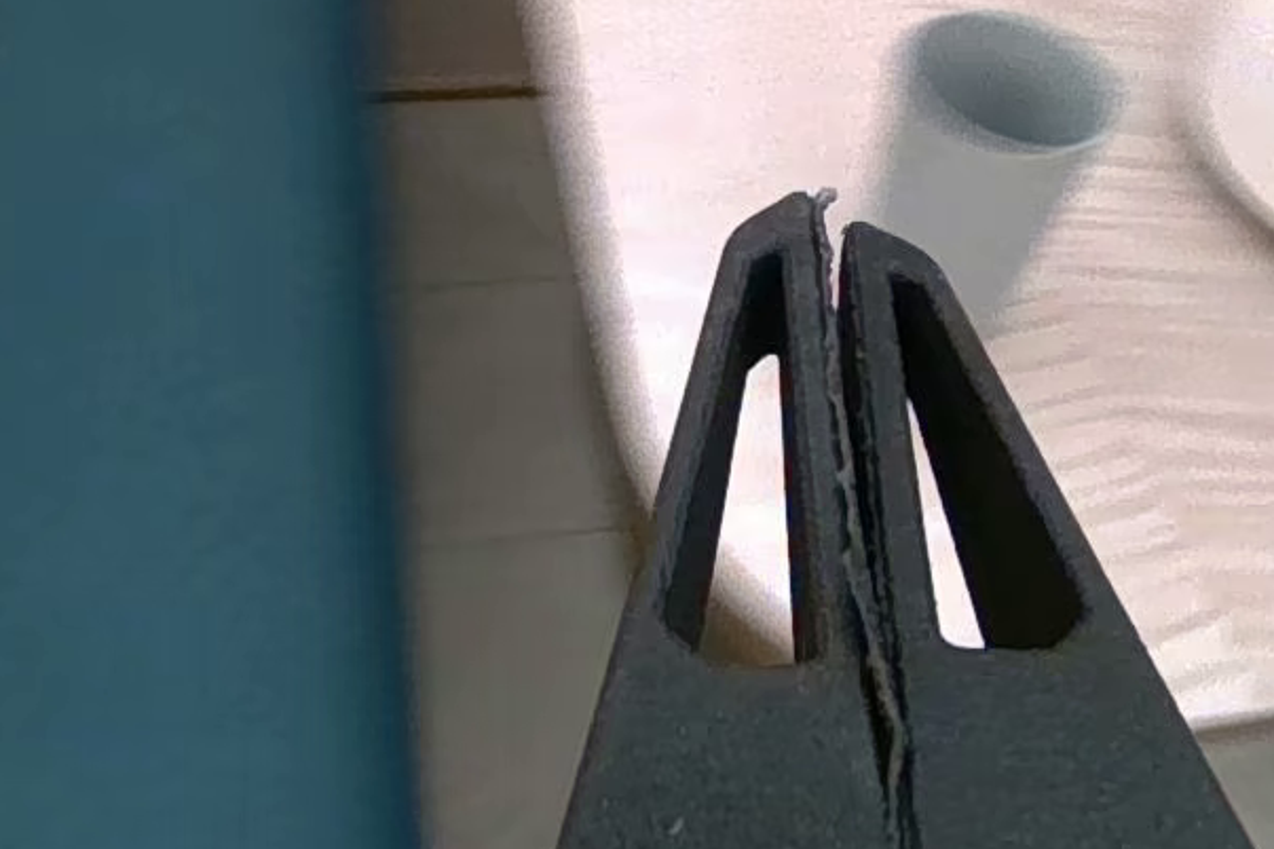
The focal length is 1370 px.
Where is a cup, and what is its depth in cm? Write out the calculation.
Location: (1004, 104)
Edges: (892, 99), (1060, 201)
Span in pixels = sqrt((1060 - 892)^2 + (201 - 99)^2) = 197 px
True span: about 7.1 cm
Distance = focal length * true span / span in pixels = 1370 * 7.1 / 197 = 49.4 cm
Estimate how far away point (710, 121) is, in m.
0.626
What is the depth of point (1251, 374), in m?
0.560
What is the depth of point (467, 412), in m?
1.425
